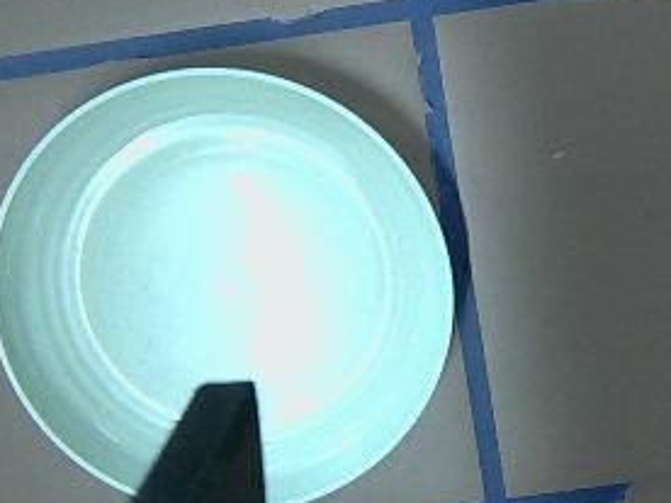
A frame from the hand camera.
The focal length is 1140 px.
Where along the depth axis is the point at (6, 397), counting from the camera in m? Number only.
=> 0.555
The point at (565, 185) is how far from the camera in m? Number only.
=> 0.493
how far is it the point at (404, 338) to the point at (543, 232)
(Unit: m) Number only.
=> 0.077
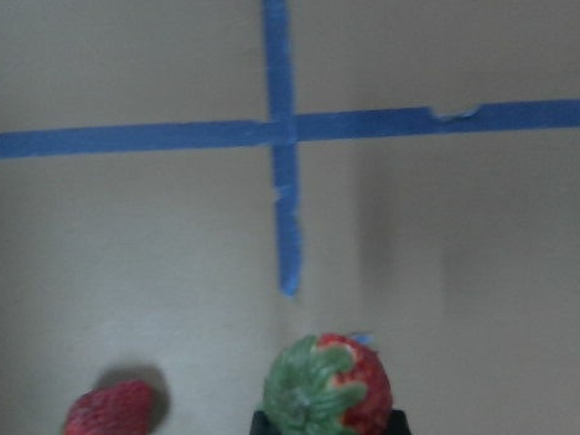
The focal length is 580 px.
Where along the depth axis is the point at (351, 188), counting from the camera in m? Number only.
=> 0.207
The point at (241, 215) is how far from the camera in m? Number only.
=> 0.213
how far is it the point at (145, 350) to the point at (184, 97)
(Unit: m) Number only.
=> 0.098
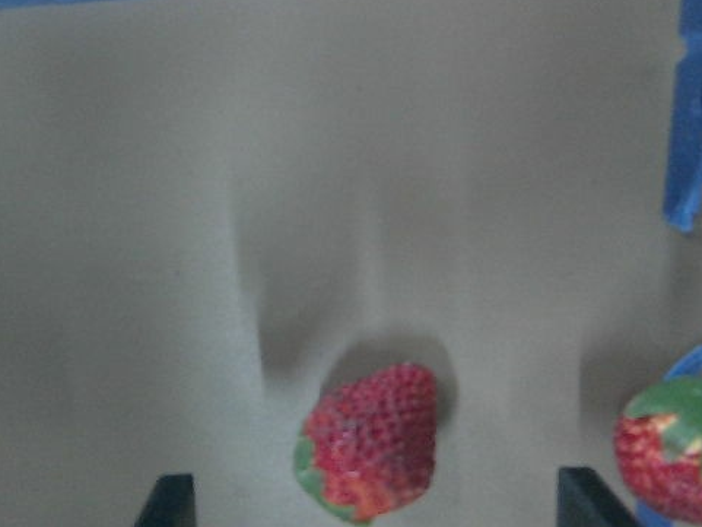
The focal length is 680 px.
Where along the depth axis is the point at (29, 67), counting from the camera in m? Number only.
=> 0.155
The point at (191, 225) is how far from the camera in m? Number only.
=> 0.163
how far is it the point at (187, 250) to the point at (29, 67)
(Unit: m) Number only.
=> 0.056
